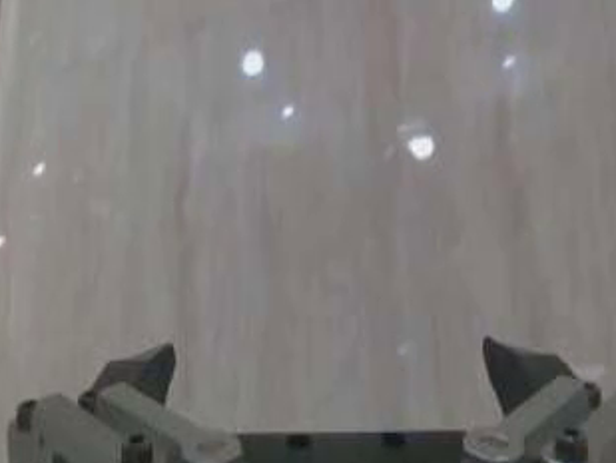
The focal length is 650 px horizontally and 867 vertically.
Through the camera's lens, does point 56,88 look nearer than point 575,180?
No

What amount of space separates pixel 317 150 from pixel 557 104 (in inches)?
11.20

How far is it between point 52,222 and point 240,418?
37.8 centimetres

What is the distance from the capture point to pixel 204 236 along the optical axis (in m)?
0.850

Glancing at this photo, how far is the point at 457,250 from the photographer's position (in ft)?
2.398

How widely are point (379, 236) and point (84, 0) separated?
540mm

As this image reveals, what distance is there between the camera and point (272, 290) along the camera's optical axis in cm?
80.2

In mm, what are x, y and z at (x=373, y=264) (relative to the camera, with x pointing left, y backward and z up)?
(-77, -763, -28)

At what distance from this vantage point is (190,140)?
87.6 cm

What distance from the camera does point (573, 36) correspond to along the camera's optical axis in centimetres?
71.2

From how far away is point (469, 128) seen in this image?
744 mm

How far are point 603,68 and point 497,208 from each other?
0.162m

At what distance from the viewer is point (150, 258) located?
87.6 cm

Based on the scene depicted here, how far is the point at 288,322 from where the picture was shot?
78.6 centimetres

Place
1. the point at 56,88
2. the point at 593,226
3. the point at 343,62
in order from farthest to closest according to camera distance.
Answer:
the point at 56,88
the point at 343,62
the point at 593,226

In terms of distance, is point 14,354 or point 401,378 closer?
point 401,378

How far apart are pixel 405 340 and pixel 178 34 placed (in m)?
0.446

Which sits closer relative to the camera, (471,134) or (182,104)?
(471,134)

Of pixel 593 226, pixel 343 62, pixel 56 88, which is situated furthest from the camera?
pixel 56 88

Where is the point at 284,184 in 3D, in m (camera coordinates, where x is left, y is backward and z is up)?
(0.031, -0.821, 0.046)

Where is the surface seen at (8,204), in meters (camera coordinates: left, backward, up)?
(0.452, -0.968, 0.031)

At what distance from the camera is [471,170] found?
73.7cm

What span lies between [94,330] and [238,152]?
27.0 cm
